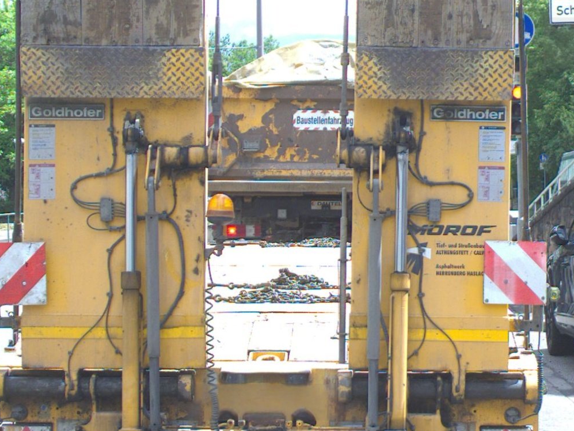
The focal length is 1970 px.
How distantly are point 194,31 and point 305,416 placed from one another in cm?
186

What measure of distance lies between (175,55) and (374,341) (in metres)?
1.60

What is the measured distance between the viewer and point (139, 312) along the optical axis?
29.5ft

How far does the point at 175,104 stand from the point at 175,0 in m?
0.46

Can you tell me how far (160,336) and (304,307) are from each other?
2.34 metres

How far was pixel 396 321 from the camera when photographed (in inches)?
351

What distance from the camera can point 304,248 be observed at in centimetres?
1729

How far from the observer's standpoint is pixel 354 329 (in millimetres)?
9983

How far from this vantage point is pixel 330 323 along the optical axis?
10458 millimetres

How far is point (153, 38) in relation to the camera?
29.1 feet

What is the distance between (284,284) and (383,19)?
5.19m

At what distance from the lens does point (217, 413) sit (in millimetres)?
9155

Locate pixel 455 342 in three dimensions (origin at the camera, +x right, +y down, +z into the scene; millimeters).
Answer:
(765, 574, 8963)

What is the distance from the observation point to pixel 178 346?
9031 millimetres

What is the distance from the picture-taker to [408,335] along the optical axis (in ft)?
29.1

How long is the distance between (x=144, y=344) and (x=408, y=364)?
1.19 meters

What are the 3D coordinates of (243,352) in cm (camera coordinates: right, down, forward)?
(-21, 66, 956)

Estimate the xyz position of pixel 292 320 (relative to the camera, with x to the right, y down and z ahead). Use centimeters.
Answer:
(3, 56, 1057)
